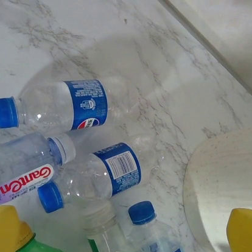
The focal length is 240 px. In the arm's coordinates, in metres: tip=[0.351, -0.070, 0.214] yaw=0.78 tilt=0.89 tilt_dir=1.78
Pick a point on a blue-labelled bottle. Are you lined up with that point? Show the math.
Blue-labelled bottle: pixel (103, 176)
Spot straight below the gripper: (22, 201)
Gap right in the image ≈ 0.070 m
Gap up in the image ≈ 0.029 m
Image right, in the arm's axes = (cos(yaw), sin(yaw)) = (cos(0.78), sin(0.78)) = (0.711, 0.703)
Image up, in the arm's axes = (-sin(yaw), cos(yaw)) = (-0.703, 0.711)
Move = gap right × image right + gap up × image up = 0.070 × (0.711, 0.703) + 0.029 × (-0.703, 0.711) = (0.029, 0.070) m
Goal = tip + move = (0.351, -0.070) + (0.029, 0.070) = (0.380, 0.000) m
Distance to move = √(0.029² + 0.070²) = 0.076 m
Lined up (within 0.02 m)? 0.076 ≥ 0.02, so no
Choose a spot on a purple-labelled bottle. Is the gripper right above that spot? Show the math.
Purple-labelled bottle: pixel (6, 170)
Spot straight below the gripper: (22, 201)
Gap right in the image ≈ -0.026 m
Gap up in the image ≈ 0.030 m
Image right, in the arm's axes = (cos(yaw), sin(yaw)) = (cos(0.78), sin(0.78)) = (0.711, 0.703)
Image up, in the arm's axes = (-sin(yaw), cos(yaw)) = (-0.703, 0.711)
Move = gap right × image right + gap up × image up = -0.026 × (0.711, 0.703) + 0.030 × (-0.703, 0.711) = (-0.040, 0.003) m
Goal = tip + move = (0.351, -0.070) + (-0.040, 0.003) = (0.311, -0.067) m
Distance to move = √((-0.040)² + 0.003²) = 0.040 m
Lined up (within 0.02 m)? 0.040 ≥ 0.02, so no
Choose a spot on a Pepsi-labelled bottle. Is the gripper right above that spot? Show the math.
Pepsi-labelled bottle: pixel (73, 104)
Spot straight below the gripper: (22, 201)
Gap right in the image ≈ 0.031 m
Gap up in the image ≈ 0.101 m
Image right, in the arm's axes = (cos(yaw), sin(yaw)) = (cos(0.78), sin(0.78)) = (0.711, 0.703)
Image up, in the arm's axes = (-sin(yaw), cos(yaw)) = (-0.703, 0.711)
Move = gap right × image right + gap up × image up = 0.031 × (0.711, 0.703) + 0.101 × (-0.703, 0.711) = (-0.049, 0.094) m
Goal = tip + move = (0.351, -0.070) + (-0.049, 0.094) = (0.302, 0.024) m
Distance to move = √((-0.049)² + 0.094²) = 0.106 m
Lined up (within 0.02 m)? 0.106 ≥ 0.02, so no
